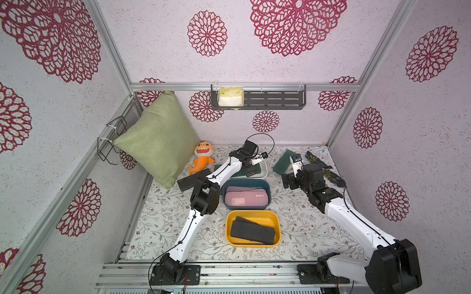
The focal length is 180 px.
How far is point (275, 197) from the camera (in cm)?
99.4
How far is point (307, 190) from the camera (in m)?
0.67
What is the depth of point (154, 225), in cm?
89.2
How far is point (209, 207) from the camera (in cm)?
65.6
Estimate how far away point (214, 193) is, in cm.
64.2
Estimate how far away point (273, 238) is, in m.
0.83
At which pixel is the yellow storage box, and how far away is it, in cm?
(244, 228), 83.4 cm
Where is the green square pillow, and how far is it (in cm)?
(160, 136), 59.3 cm
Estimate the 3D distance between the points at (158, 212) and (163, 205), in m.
0.04
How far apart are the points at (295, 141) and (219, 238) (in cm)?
82.1
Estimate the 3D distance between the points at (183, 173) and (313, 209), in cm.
75.8
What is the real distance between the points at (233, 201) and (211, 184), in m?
0.29
